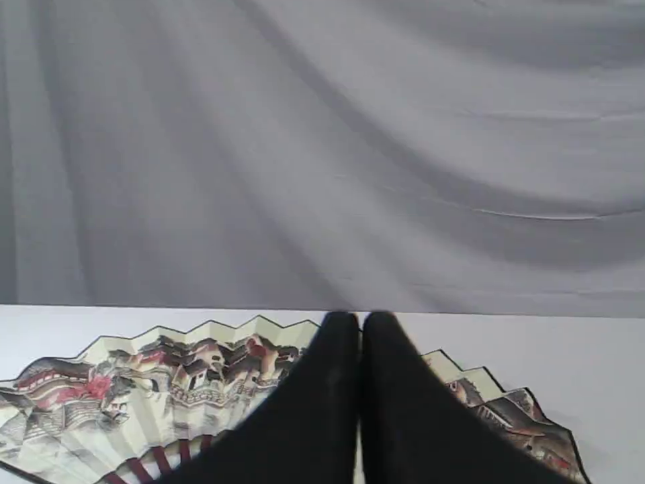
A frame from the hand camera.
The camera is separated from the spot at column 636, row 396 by fifty-nine centimetres.
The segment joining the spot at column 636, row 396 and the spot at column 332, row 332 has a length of fifty-eight centimetres.
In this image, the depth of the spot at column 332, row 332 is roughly eleven centimetres.
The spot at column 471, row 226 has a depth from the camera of one hundred fifty-nine centimetres.
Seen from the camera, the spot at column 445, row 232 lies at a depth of one hundred sixty centimetres.
